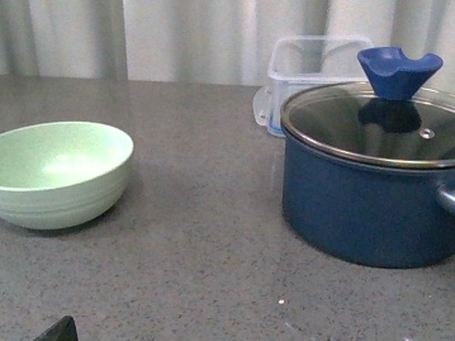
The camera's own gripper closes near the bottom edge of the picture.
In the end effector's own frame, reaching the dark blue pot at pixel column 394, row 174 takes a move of 9.7 cm to the right, 7.2 cm down and 22.7 cm forward.
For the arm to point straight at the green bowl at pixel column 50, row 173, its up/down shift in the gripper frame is 13.2 cm down.
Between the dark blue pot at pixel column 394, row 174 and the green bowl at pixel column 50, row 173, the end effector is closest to the dark blue pot.
